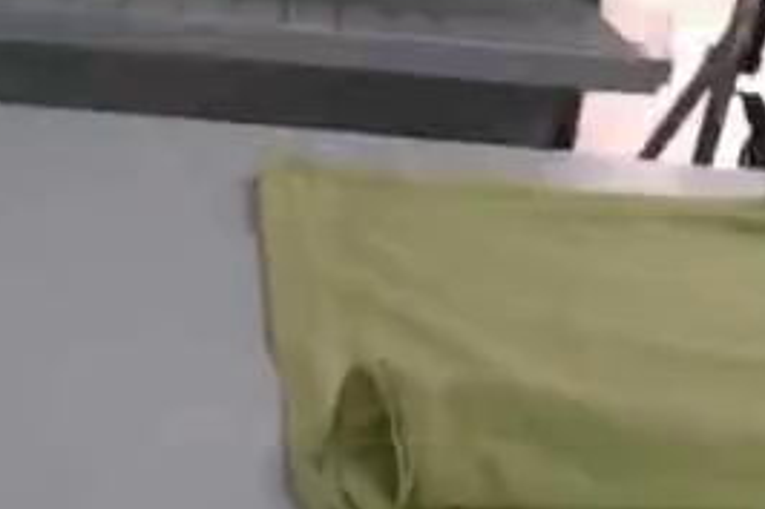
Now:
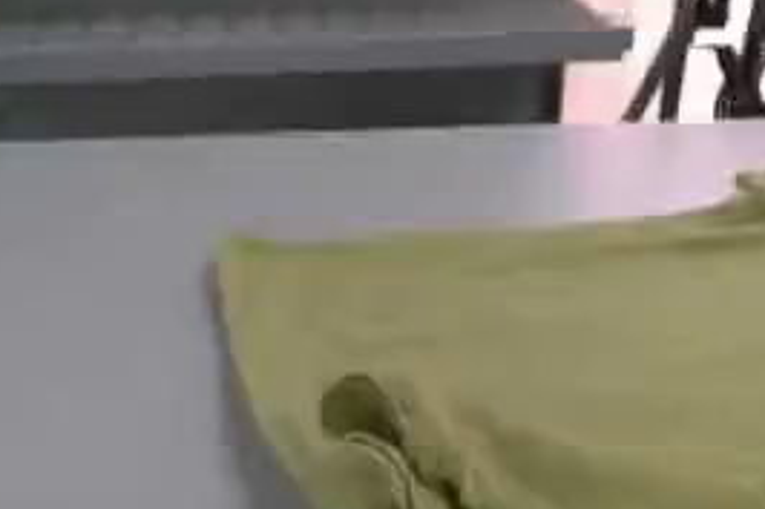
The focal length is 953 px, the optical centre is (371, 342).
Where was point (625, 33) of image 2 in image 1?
[662, 65]
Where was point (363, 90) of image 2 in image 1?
[368, 94]
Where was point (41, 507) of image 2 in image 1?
out of view
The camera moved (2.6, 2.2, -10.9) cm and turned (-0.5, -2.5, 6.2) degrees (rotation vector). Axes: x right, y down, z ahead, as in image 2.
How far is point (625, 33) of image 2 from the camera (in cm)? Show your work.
Same point in image 1: (662, 65)
Lens distortion: small
Without the rotation = (662, 65) rotated by (0.5, 2.5, -6.2) degrees = (676, 19)
Shift in x = 676 - 625 = 51 px
Pixels from centre = 676 - 371 = 305 px
Depth = (focal length * move right - pixels from centre * move ahead) / shift = (953 * 2.6 - 305 * (-10.9)) / 51 = (2477.8 - (-3324.5)) / 51 = 5802.3 / 51 = 113.8 cm
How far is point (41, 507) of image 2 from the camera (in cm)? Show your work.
Same point in image 1: out of view, so can't triangulate
Depth by eye ≈ 30.8 cm
